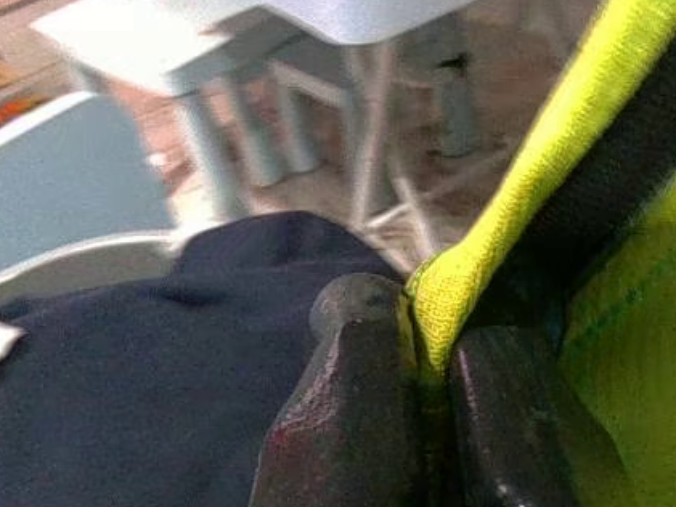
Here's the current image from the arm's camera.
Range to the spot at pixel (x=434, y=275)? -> 8 cm
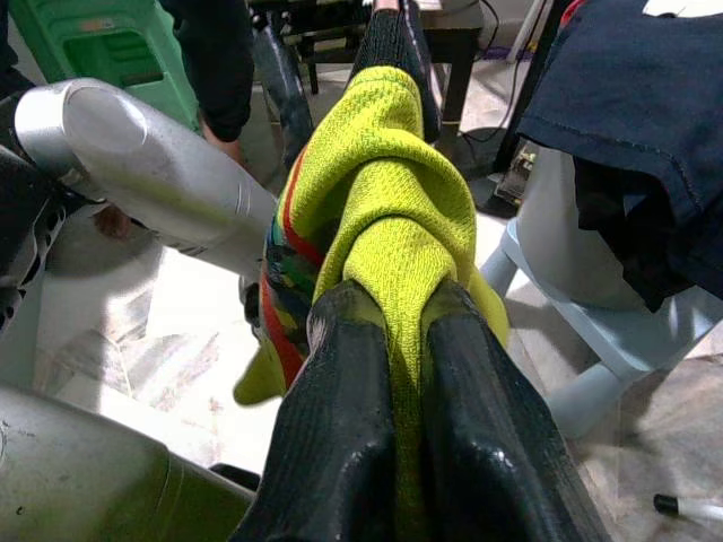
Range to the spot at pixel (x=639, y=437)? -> 84 cm
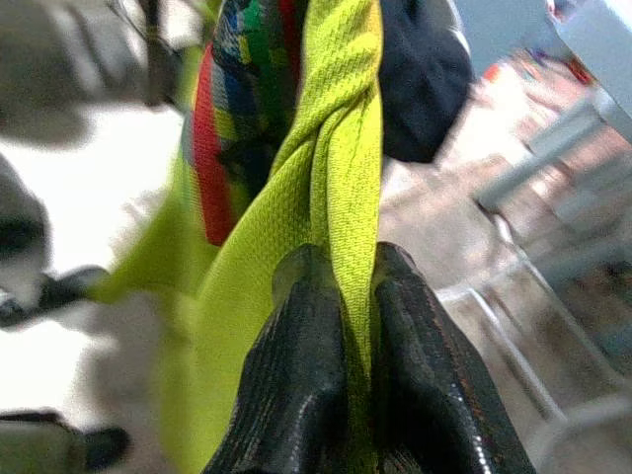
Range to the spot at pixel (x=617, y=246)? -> 96 cm
